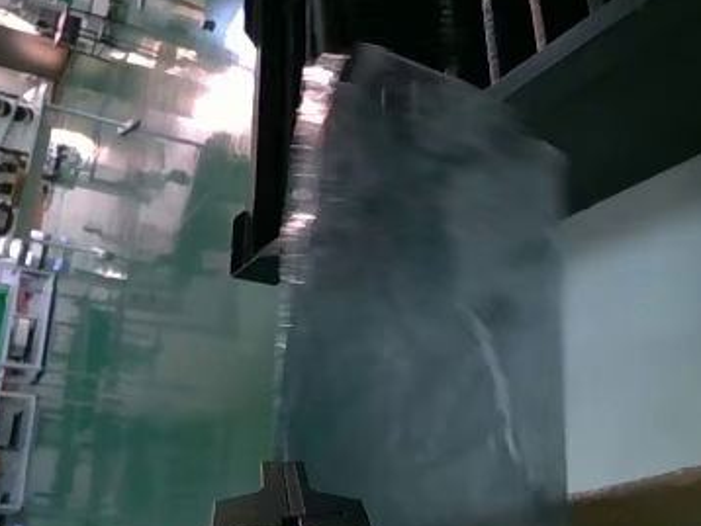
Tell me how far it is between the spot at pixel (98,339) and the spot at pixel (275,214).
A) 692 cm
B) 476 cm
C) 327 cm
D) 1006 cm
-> B) 476 cm
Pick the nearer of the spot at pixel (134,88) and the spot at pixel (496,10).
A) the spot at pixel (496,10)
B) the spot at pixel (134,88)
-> A) the spot at pixel (496,10)
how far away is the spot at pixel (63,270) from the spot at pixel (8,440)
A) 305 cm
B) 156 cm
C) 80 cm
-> B) 156 cm
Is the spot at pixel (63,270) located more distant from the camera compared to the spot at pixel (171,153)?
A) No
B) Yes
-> B) Yes
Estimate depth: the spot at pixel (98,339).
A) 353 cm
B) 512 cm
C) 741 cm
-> B) 512 cm
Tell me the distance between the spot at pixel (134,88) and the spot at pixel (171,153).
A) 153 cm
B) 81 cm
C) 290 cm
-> A) 153 cm
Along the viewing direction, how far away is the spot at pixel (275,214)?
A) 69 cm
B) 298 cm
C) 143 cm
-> A) 69 cm
